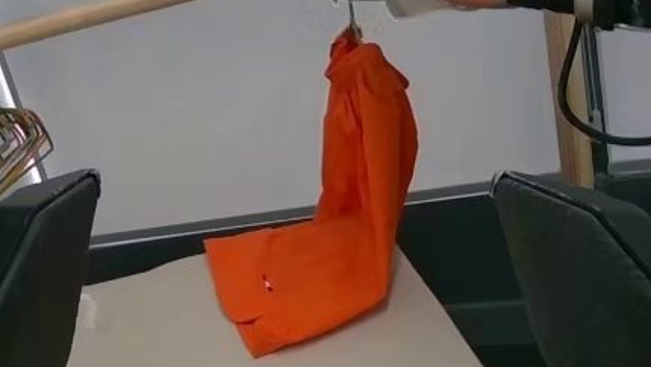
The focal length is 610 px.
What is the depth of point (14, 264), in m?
0.069
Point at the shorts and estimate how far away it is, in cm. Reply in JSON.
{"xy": [339, 205], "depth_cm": 68.9}
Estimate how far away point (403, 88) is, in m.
0.581
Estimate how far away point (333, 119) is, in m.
0.645
